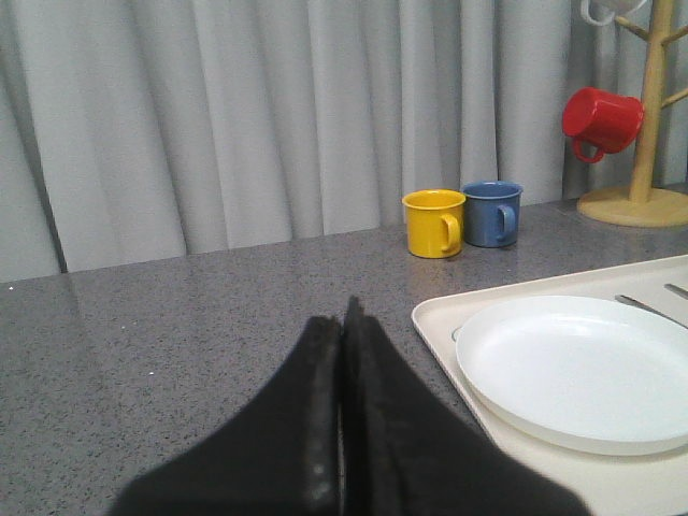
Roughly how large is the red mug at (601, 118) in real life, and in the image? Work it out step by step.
Physical size ≈ 9.8 cm
Opposite edges: (592, 162), (608, 92)
Apparent size = √((608 − 592)² + (162 − 92)²) = 72 px
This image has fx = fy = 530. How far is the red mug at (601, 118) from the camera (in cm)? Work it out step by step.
Distance = focal length × physical size / apparent size = 530 × 9.8 / 72 = 72.1 cm
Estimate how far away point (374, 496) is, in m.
0.065
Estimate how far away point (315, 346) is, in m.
0.097
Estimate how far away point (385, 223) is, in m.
0.801
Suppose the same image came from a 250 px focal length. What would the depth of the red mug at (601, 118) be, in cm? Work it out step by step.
Distance = focal length × physical size / apparent size = 250 × 9.8 / 72 = 34.0 cm
